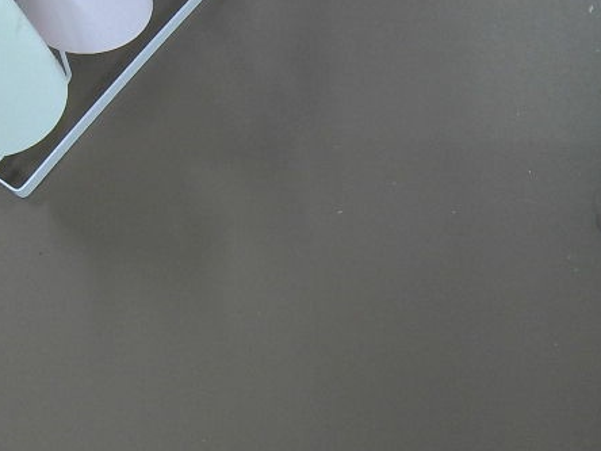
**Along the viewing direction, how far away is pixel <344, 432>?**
Approximately 41 cm.

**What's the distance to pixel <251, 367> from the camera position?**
Approximately 41 cm.

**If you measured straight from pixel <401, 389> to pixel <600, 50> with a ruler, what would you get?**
Approximately 31 cm.

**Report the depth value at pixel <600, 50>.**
Approximately 51 cm.

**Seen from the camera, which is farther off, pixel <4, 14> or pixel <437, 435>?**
Pixel <437, 435>.

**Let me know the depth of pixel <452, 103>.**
Approximately 48 cm.

